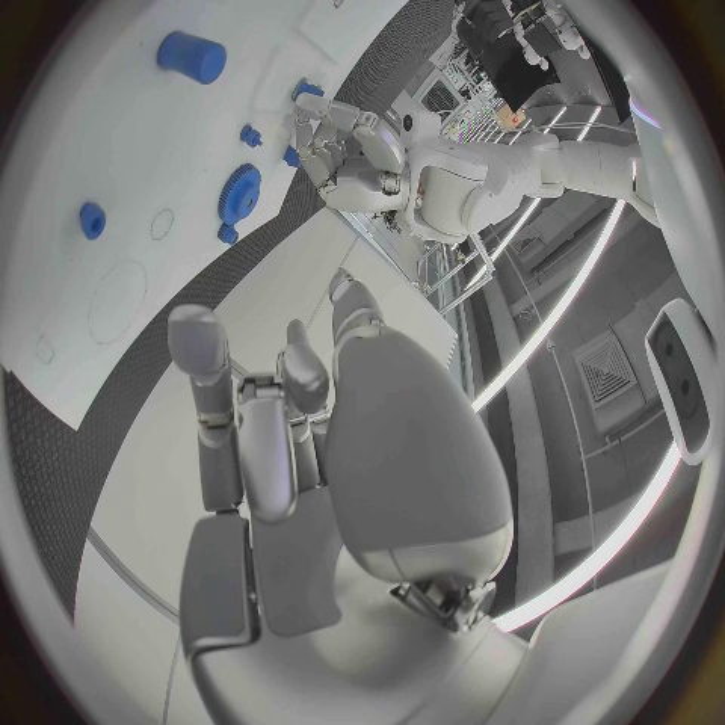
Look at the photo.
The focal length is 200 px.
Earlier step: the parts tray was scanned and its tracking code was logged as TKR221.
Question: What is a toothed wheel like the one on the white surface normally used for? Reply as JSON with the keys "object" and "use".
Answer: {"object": "toothed wheel", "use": "passing turning motion from one part of a machine to another"}

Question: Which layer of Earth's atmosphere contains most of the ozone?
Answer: The stratosphere

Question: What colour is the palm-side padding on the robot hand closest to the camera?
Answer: The padding on the nearest robot hand is grey.

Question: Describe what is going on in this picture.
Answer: A fisheye view shows a robot hand close to the camera, with another robot hand and arm beside a white surface holding several small parts.

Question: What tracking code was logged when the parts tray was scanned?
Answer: The tracking code logged for the parts tray was TKR221.

Question: Depth comparison between the surface at (246, 254) and the surface at (228, 159): which is farther?
Answer: The surface at (246, 254), I'd say.

Question: Which one is more in the foreground, the gear @ (240, 191) or the surface at (246, 221)?
Answer: I'd say the gear @ (240, 191).

